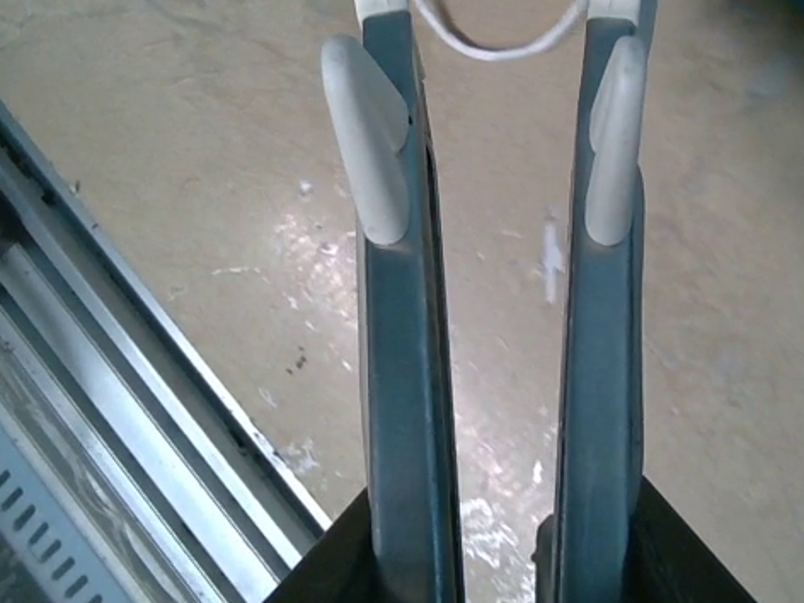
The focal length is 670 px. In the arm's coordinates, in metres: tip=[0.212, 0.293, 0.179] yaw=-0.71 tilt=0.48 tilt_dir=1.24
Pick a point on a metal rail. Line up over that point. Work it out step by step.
Metal rail: at (106, 436)
Going straight down, the gripper lands at: (508, 508)
Gap right in the picture ≈ -0.233 m
Gap up in the picture ≈ -0.048 m, after correcting for the viewing angle (in raw pixels, the point is above the landing spot)
Picture right, in the arm's axes = (cos(yaw), sin(yaw)) = (cos(-0.71), sin(-0.71)) = (0.758, -0.652)
Picture up, in the arm's axes = (-sin(yaw), cos(yaw)) = (0.652, 0.758)
Move = gap right · picture right + gap up · picture up = -0.233 · (0.758, -0.652) + (-0.048) · (0.652, 0.758) = (-0.208, 0.116) m
New position = tip + move = (0.212, 0.293) + (-0.208, 0.116) = (0.004, 0.409) m
Distance to move = √((-0.208)² + 0.116²) = 0.238 m
Lined up before the move (within 0.02 m)? 0.238 ≥ 0.02, so no
